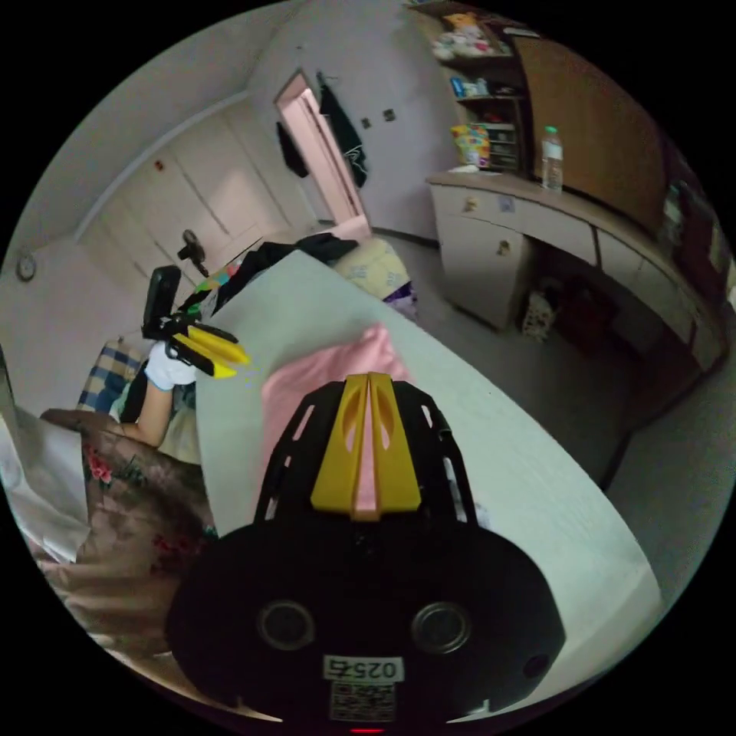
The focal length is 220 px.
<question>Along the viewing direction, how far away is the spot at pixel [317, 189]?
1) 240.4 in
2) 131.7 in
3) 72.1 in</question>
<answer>3) 72.1 in</answer>
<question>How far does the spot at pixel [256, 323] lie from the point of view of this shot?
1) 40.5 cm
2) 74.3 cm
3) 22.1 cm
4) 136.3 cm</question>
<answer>1) 40.5 cm</answer>
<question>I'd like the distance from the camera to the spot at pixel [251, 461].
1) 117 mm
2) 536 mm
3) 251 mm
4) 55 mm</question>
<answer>3) 251 mm</answer>
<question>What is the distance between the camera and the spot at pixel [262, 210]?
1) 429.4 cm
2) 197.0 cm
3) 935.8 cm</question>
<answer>2) 197.0 cm</answer>
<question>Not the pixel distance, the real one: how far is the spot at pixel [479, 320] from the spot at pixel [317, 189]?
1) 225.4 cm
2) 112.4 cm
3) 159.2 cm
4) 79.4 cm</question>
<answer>1) 225.4 cm</answer>
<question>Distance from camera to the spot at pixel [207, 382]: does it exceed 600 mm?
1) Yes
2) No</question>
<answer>2) No</answer>
